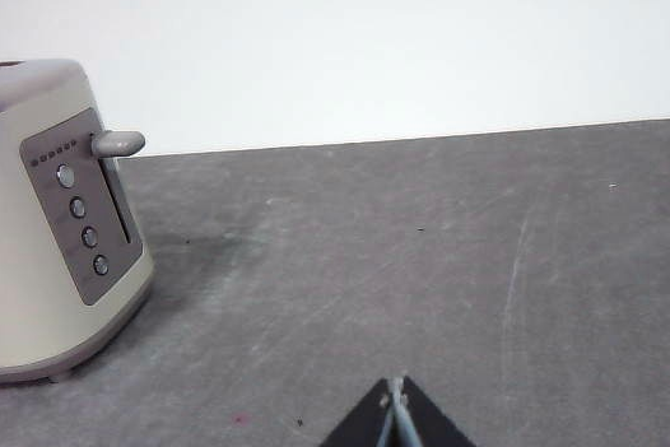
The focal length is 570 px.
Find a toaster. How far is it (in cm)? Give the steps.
Position in the image: (66, 264)
Edges: (65, 60), (65, 375)
Apparent size = 375 - 60 = 315 px
Physical size ≈ 20.1 cm
Distance from the camera = focal length * physical size / apparent size = 570 * 20.1 / 315 = 36.4 cm
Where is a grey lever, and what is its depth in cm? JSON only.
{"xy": [108, 144], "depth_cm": 37.0}
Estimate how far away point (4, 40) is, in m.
0.73
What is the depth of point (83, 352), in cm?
37.2
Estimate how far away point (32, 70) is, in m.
0.35
